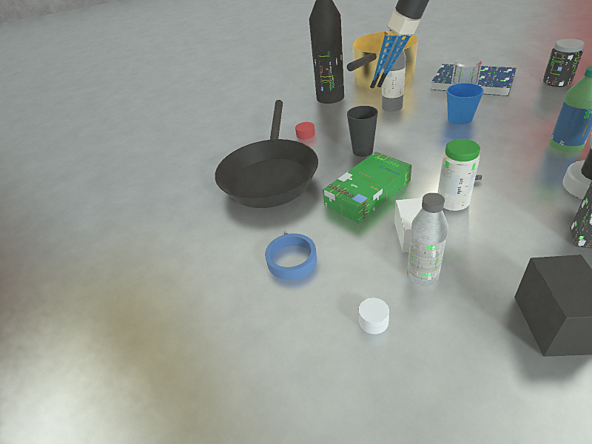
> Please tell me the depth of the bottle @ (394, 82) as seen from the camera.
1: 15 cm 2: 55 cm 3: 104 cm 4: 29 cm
3
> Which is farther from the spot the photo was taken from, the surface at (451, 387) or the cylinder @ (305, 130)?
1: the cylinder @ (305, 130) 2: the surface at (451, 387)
1
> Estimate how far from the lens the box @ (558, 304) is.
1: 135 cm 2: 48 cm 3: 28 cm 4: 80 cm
2
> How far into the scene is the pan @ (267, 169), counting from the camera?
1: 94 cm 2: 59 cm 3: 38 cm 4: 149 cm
1
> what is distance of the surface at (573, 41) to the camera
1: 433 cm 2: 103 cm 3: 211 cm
2
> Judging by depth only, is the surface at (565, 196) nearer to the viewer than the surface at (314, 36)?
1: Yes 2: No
1
